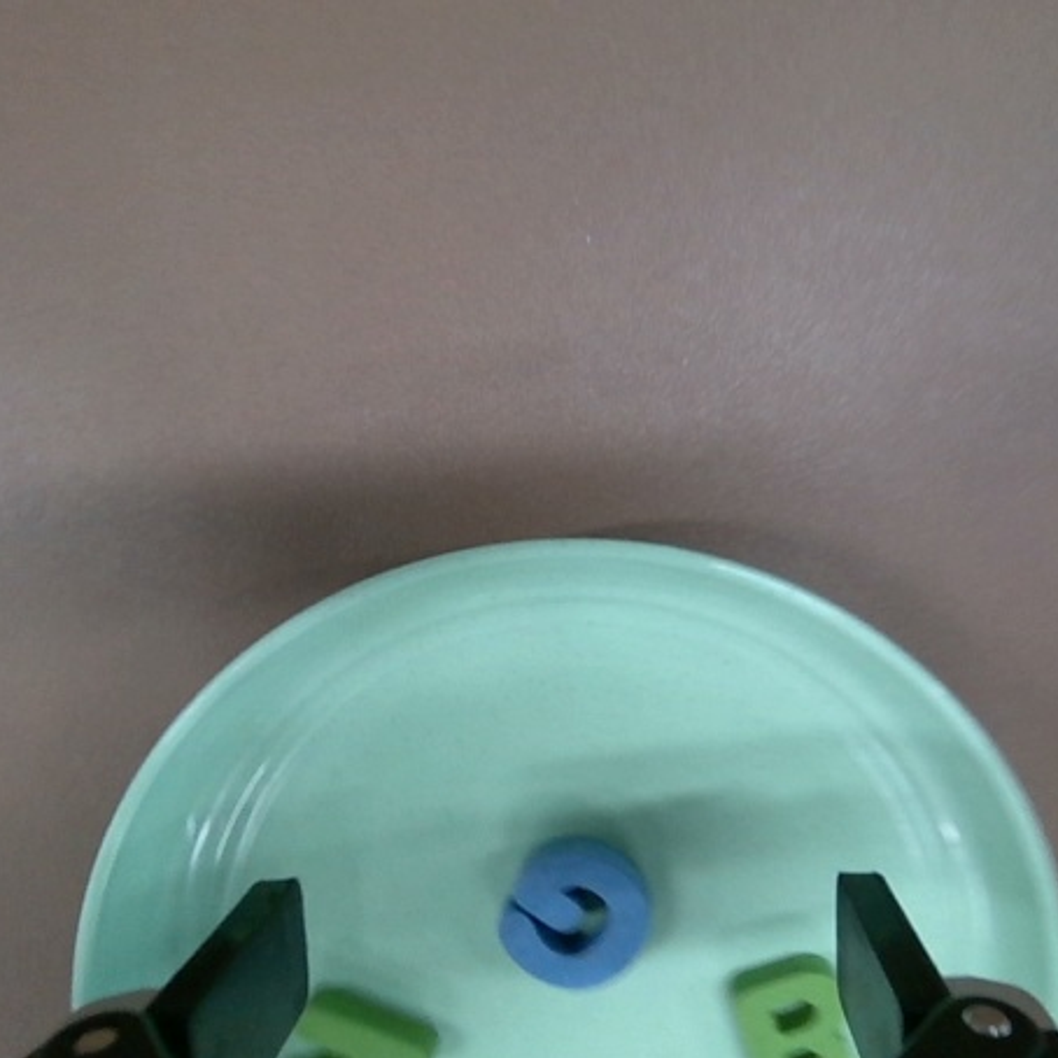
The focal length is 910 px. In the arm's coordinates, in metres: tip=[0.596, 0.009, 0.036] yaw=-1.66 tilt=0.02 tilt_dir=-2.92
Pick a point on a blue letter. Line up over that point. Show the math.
Blue letter: pixel (574, 910)
Where the gripper would land: (578, 816)
Error right in the picture ≈ -0.001 m
Error up in the picture ≈ -0.017 m
Picture right, in the arm's axes = (cos(yaw), sin(yaw)) = (cos(-1.66), sin(-1.66)) = (-0.089, -0.996)
Picture up, in the arm's axes = (-sin(yaw), cos(yaw)) = (0.996, -0.089)
Move = error right × picture right + error up × picture up = -0.001 × (-0.089, -0.996) + (-0.017) × (0.996, -0.089) = (-0.017, 0.003) m
Target = tip + move = (0.596, 0.009) + (-0.017, 0.003) = (0.579, 0.012) m
Distance to move = √((-0.017)² + 0.003²) = 0.017 m
Lined up already (within 0.02 m)? 0.017 < 0.02, so yes
